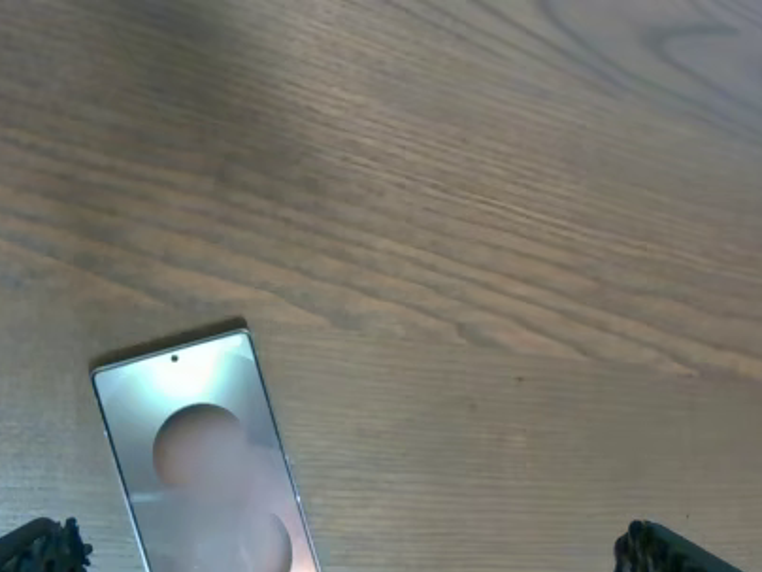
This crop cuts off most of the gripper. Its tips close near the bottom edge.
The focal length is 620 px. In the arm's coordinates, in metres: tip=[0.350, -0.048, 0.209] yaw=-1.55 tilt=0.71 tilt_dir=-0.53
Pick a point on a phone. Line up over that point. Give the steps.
Phone: at (187, 416)
Going straight down, the gripper lands at: (164, 467)
Offset right in the image ≈ 0.009 m
Offset up in the image ≈ 0.024 m
Image right, in the arm's axes = (cos(yaw), sin(yaw)) = (cos(-1.55), sin(-1.55)) = (0.021, -1.000)
Image up, in the arm's axes = (-sin(yaw), cos(yaw)) = (1.000, 0.021)
Move = offset right · image right + offset up · image up = 0.009 · (0.021, -1.000) + 0.024 · (1.000, 0.021) = (0.024, -0.008) m
Goal = tip + move = (0.350, -0.048) + (0.024, -0.008) = (0.374, -0.056) m
Distance to move = √(0.024² + (-0.008)²) = 0.025 m
Lined up before moving (within 0.02 m)? 0.025 ≥ 0.02, so no
